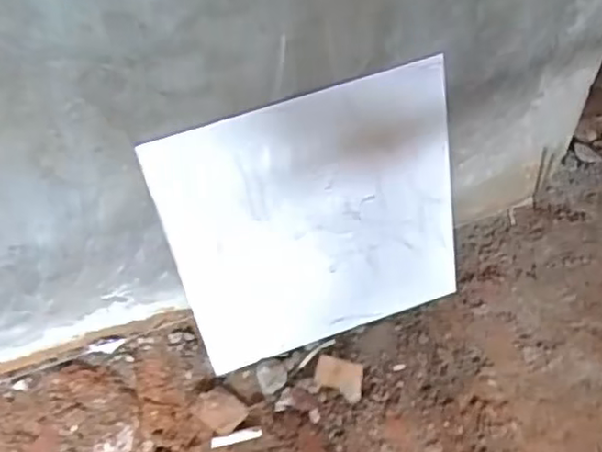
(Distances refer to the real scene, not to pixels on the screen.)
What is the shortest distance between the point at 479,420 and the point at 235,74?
864 millimetres

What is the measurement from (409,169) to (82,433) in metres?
0.88

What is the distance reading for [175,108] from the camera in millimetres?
1048

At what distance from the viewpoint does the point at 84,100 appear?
979 millimetres

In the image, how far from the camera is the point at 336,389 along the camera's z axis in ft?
4.49

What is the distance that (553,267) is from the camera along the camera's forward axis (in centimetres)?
153.1

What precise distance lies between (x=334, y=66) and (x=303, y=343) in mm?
631

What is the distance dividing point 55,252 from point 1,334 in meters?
0.25

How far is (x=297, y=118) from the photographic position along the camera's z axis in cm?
115.2

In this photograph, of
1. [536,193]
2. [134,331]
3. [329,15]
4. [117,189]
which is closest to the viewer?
[329,15]

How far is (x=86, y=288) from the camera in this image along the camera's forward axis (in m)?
1.34

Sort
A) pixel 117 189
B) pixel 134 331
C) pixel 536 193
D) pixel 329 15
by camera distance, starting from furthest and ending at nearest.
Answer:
pixel 536 193 → pixel 134 331 → pixel 117 189 → pixel 329 15

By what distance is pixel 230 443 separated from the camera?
1.33m

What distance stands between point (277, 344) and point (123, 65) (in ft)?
2.36

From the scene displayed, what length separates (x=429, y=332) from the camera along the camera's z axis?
1.45 metres

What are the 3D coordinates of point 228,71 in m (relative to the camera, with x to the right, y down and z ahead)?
(-0.116, -0.249, 1.019)

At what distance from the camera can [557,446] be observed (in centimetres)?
130.5

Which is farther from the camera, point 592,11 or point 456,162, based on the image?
point 456,162

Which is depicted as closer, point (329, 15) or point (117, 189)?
point (329, 15)

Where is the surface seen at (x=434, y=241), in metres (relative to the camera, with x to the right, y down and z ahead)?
(0.288, 0.033, 1.386)

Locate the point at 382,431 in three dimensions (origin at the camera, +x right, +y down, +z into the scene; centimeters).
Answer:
(16.9, 42.7, 133.3)

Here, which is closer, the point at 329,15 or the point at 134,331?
the point at 329,15

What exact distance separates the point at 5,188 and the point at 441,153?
0.81 metres
